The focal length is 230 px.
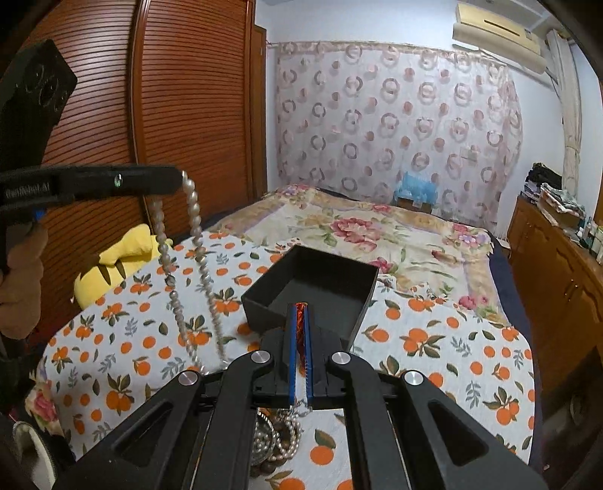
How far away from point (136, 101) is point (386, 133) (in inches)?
71.72

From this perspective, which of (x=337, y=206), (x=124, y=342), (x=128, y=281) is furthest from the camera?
(x=337, y=206)

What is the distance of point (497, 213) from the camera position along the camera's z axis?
1.460m

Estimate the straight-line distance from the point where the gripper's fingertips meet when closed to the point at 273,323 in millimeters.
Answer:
127

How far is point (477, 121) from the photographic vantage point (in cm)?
123.0

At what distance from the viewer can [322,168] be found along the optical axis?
2.114 m

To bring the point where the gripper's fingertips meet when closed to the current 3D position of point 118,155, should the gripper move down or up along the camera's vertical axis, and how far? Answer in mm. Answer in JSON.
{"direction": "up", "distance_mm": 421}

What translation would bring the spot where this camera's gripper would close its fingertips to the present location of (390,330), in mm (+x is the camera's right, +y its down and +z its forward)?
(115, 62, 145)

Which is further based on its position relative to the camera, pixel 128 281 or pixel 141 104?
pixel 141 104

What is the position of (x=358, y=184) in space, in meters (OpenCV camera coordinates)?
(0.538, -0.646, 2.036)

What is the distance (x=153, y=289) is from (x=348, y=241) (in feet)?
2.752

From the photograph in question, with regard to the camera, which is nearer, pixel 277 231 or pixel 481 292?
pixel 481 292

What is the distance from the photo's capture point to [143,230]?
632 mm

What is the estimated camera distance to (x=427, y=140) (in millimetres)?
1566

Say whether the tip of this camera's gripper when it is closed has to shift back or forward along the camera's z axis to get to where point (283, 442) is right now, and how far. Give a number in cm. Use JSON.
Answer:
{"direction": "forward", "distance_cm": 2.6}

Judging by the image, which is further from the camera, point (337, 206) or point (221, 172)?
point (337, 206)

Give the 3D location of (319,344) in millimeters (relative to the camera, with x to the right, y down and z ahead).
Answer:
(8, 36, 88)

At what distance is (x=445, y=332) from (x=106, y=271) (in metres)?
0.804

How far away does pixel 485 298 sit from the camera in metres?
0.673

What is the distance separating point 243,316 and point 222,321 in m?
0.029

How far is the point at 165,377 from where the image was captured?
212 mm

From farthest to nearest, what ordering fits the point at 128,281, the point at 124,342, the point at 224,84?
the point at 224,84, the point at 128,281, the point at 124,342

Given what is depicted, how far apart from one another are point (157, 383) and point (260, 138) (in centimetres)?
231.9

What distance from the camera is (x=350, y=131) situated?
5.964ft

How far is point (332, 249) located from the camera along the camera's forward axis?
959mm

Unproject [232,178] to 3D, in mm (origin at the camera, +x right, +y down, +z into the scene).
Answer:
(-384, -432, 1236)

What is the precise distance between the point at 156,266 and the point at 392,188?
1986 millimetres
